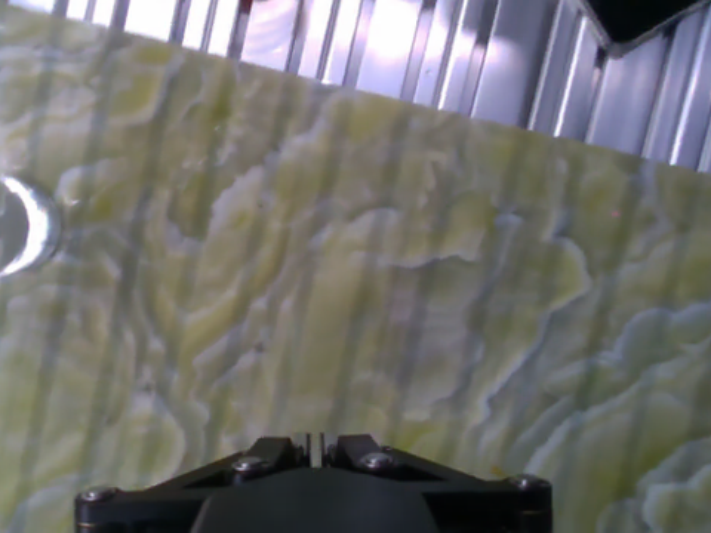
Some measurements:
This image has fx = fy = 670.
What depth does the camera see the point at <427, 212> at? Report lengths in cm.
43.5 cm, roughly.

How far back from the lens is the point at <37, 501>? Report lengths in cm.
The depth is 43.6 cm.

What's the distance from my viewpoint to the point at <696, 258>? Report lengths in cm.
It's about 43.6 cm away.

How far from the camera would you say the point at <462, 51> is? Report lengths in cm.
Roughly 43.3 cm from the viewpoint.

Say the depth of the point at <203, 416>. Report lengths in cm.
About 43.6 cm from the camera.

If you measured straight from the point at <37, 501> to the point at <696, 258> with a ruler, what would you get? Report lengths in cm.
The distance is about 45.4 cm.

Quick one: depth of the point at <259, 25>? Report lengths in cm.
43.1 cm.

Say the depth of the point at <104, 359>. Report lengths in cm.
Maybe 43.5 cm.

